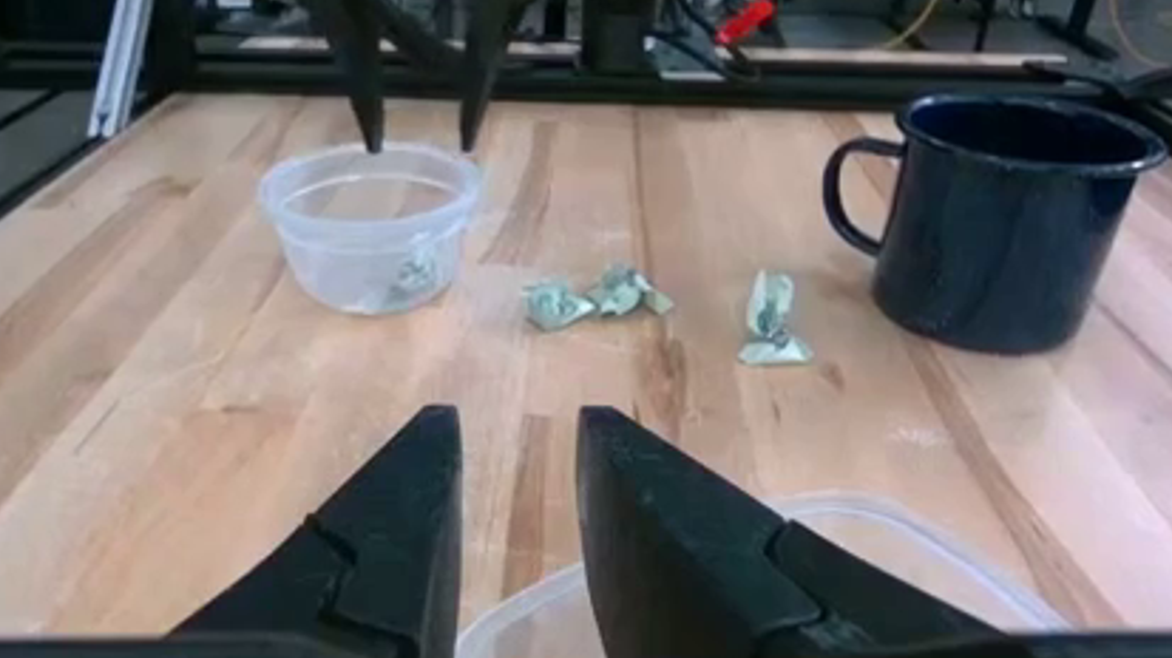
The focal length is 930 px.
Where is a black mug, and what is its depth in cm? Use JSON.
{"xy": [1025, 165], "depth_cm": 37.2}
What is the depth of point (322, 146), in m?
0.664
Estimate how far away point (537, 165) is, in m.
0.624
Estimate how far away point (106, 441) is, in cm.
36.9
